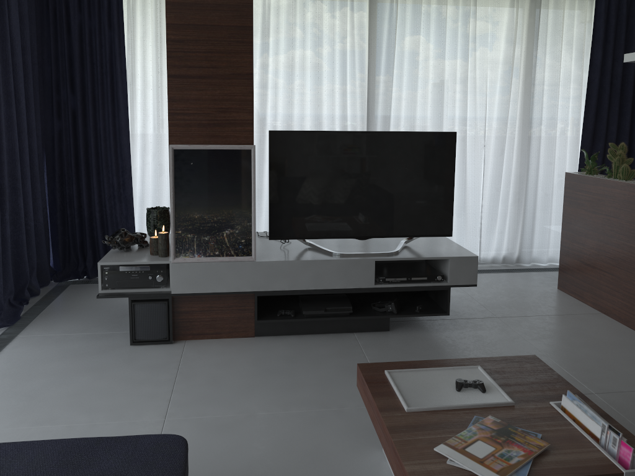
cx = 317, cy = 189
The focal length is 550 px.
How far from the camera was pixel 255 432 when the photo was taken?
2.40 metres

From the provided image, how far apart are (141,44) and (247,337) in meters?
2.62

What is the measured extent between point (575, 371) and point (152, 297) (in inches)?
96.0

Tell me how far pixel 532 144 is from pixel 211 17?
3.31 metres

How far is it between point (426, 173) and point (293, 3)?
2021mm

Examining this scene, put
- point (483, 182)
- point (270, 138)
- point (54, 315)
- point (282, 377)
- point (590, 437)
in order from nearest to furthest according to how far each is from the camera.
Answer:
point (590, 437), point (282, 377), point (270, 138), point (54, 315), point (483, 182)

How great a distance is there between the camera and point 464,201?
5.03 m

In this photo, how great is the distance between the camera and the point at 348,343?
3.36m

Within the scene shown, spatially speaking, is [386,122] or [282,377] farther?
[386,122]

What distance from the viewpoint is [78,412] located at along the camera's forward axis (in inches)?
100

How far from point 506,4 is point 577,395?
386cm

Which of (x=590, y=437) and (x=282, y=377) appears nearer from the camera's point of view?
(x=590, y=437)

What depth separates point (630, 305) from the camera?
3.64m

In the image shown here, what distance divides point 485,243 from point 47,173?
12.8 feet

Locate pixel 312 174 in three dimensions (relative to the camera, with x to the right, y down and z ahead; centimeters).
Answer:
(-3, -9, 350)

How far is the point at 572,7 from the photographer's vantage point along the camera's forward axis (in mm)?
4962

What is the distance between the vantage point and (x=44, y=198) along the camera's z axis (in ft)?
14.5

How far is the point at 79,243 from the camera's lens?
4.56 meters

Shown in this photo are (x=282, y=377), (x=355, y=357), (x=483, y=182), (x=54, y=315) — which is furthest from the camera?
(x=483, y=182)

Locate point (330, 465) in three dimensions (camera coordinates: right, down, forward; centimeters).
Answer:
(5, 110, 217)

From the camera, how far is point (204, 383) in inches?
112

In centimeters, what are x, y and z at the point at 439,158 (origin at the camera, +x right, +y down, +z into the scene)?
(80, -20, 360)

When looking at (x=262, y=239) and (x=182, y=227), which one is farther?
(x=262, y=239)
